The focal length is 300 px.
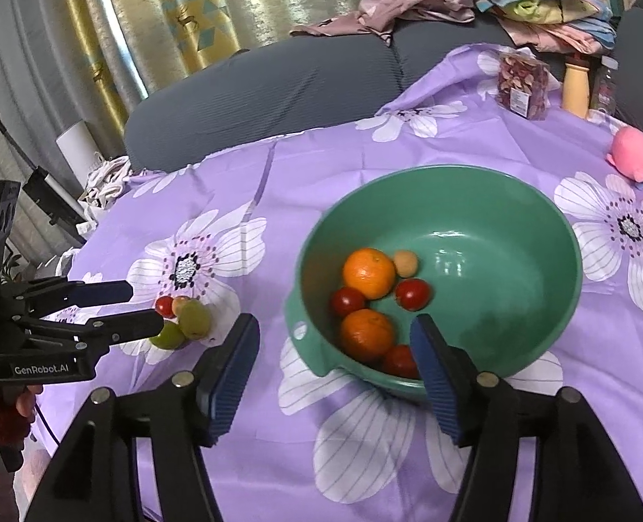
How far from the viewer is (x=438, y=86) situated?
0.493m

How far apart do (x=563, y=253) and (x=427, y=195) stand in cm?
13.9

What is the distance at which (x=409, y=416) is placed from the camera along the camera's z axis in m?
0.167

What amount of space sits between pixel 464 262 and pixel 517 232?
5.8 centimetres

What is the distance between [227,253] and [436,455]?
29.4 cm

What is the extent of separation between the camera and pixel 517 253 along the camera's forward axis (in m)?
0.227

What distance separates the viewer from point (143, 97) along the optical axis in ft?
3.027

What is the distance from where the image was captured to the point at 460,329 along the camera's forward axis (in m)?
0.220

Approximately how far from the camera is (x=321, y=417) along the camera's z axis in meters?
0.176

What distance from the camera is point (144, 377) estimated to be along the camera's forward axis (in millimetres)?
267

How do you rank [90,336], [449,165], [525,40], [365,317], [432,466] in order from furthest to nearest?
[525,40] → [449,165] → [365,317] → [432,466] → [90,336]

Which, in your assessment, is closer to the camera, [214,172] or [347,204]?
[347,204]

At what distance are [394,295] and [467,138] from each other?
29.8 centimetres

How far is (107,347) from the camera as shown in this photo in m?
0.137

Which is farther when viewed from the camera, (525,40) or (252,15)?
(252,15)

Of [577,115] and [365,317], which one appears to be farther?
[577,115]

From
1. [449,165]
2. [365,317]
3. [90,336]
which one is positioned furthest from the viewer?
[449,165]

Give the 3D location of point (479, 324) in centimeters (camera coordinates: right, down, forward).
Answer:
(12.6, 5.2, 21.6)

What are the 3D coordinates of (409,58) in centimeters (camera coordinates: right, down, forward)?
(17.7, -41.9, 50.8)

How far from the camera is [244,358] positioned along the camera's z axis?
98mm

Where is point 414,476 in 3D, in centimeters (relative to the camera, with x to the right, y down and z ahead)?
(5.6, 13.9, 15.0)

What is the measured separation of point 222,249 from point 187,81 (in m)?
0.587

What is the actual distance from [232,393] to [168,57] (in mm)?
1250
